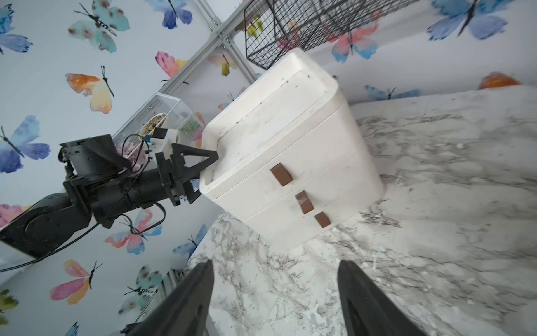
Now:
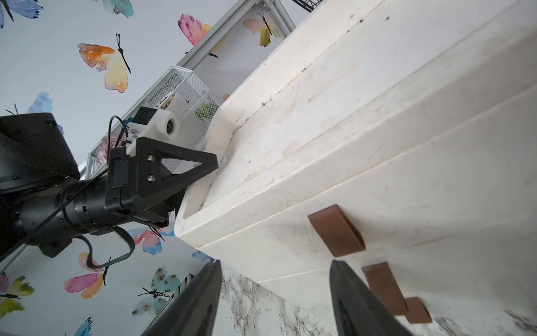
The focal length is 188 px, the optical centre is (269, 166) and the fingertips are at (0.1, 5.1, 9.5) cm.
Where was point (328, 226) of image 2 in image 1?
[278, 172]
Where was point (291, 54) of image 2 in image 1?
[252, 95]
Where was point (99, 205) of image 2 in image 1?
[150, 187]
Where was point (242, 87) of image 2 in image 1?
[223, 113]
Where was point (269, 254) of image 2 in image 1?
[251, 197]
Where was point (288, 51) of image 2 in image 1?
[251, 94]
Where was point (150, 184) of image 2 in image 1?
[186, 169]
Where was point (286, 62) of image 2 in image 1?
[250, 99]
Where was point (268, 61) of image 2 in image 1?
[239, 99]
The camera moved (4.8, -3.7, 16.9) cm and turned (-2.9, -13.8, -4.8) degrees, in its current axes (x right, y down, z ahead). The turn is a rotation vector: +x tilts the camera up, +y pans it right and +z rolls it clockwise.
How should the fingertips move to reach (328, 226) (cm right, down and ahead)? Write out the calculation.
Match in image 1: (278, 172)
Lens distortion: small
Corrected for the turn = (278, 172) rotated by (2.9, 13.8, 4.8) degrees = (325, 165)
Shift in y = 165 − 226 = -61 px
Pixels from centre = 165 − 166 = -1 px
Depth = (focal length × move down − pixels from centre × move ahead) ÷ shift = (188 × (-3.7) − (-1) × 16.9) ÷ (-61) = (-695.6 − (-16.9)) ÷ (-61) = -678.7 ÷ (-61) = 11.1 cm
Right of the camera ≈ 3.5 cm
Down from the camera ≈ 3.3 cm
Offset = (right, down, depth) − fingertips = (3.5, 3.3, 11.1) − (0.1, 5.1, 9.5) = (3.4, -1.8, 1.6) cm
Is that point where the fingertips would close? no
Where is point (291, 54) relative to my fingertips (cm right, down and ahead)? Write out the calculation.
Match in image 1: (252, 95)
Lens distortion: small
Corrected for the turn = (252, 95) rotated by (2.9, 13.8, 4.8) degrees = (304, 84)
Shift in y = 84 − 54 = 30 px
Pixels from centre = 84 − 166 = -82 px
Depth = (focal length × move down − pixels from centre × move ahead) ÷ shift = (188 × (-3.7) − (-82) × 16.9) ÷ 30 = (-695.6 − (-1385.8)) ÷ 30 = 690.2 ÷ 30 = 23.0 cm
Right of the camera ≈ 2.6 cm
Down from the camera ≈ -12.7 cm
Offset = (right, down, depth) − fingertips = (2.6, -12.7, 23.0) − (0.1, 5.1, 9.5) = (2.5, -17.8, 13.5) cm
Is that point where the fingertips would close? no
